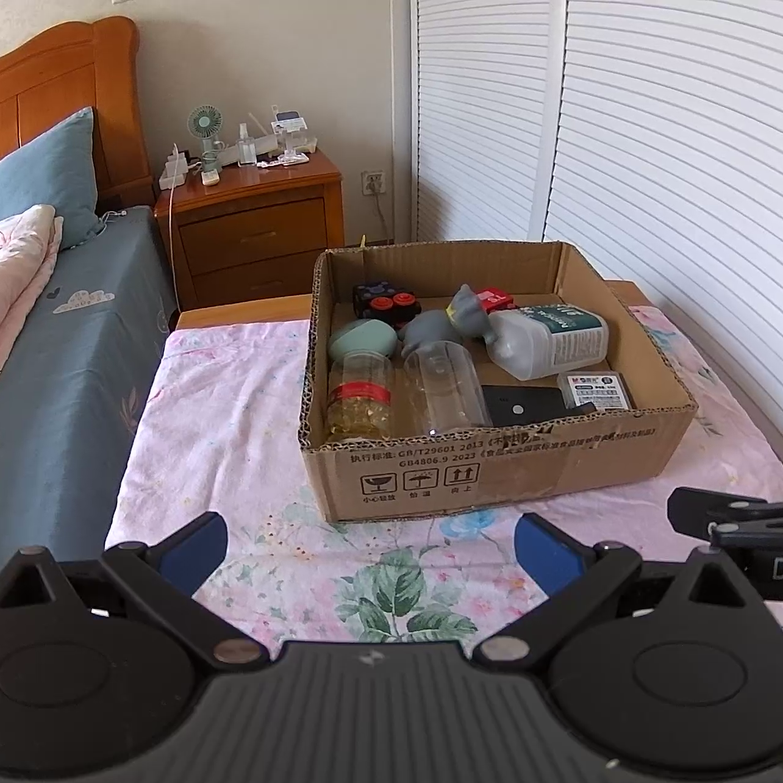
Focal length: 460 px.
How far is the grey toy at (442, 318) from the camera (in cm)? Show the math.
Physical span ~ 6.3 cm
Edge pixels: (405, 326), (485, 311)
Apparent span = sqrt((485 - 405)**2 + (326 - 311)**2) = 81 px
Distance from the camera = focal length * physical span / apparent span = 460 * 6.3 / 81 = 35.8 cm
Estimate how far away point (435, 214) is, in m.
1.339
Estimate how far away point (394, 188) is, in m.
1.457
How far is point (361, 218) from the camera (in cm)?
150.7
